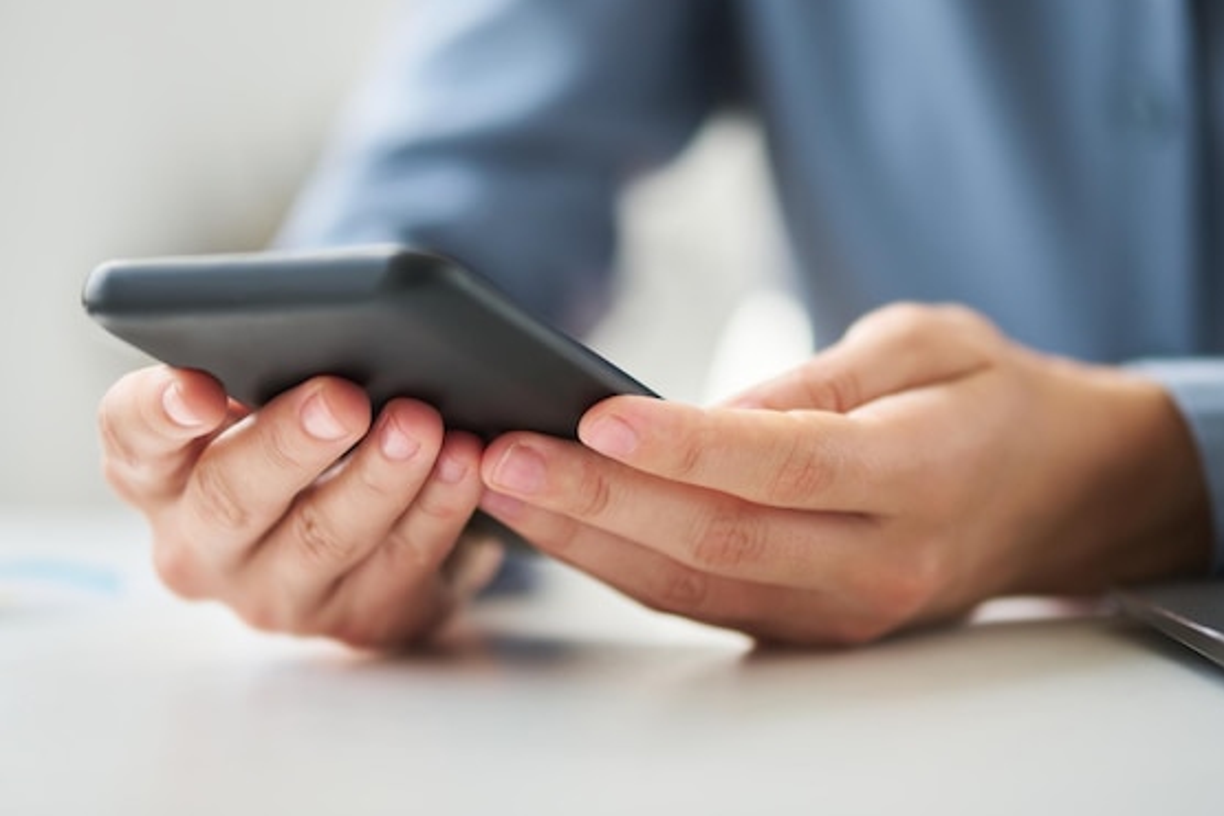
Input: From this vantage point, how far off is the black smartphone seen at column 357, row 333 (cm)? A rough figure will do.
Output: 41 cm
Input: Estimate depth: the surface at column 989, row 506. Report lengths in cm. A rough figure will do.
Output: 54 cm
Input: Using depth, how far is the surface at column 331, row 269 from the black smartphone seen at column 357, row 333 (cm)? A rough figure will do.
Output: 2 cm
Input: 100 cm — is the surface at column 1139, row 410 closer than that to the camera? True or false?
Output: True
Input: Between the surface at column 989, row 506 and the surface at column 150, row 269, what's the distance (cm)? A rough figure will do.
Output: 24 cm
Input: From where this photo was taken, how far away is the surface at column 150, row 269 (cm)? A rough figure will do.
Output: 40 cm
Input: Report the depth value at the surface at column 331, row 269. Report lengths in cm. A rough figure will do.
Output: 39 cm
